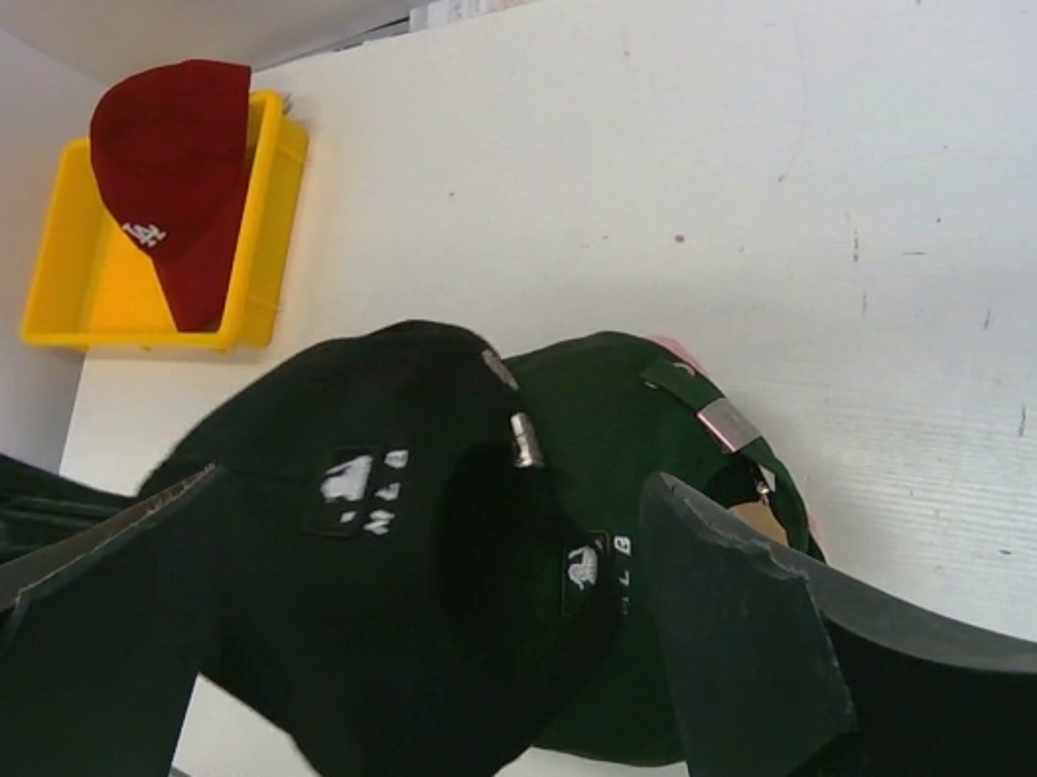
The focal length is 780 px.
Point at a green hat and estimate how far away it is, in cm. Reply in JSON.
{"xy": [620, 409], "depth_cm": 29.4}
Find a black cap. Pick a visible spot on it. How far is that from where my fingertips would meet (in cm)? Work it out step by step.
Where the fingertips would meet: at (436, 488), depth ≈ 14.9 cm
Black cap: at (405, 635), depth ≈ 21.8 cm
Ahead = object depth − fingertip depth = 21.8 − 14.9 = 6.9 cm
Right of the fingertips ≈ -1.2 cm
Down from the fingertips ≈ 5.0 cm
Straight-line distance = √(ahead² + right² + down²) = √(6.9² + (-1.2)² + 5.0²) = 8.6 cm
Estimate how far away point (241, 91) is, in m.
0.731
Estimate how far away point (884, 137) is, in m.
0.471
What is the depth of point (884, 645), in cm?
6.8
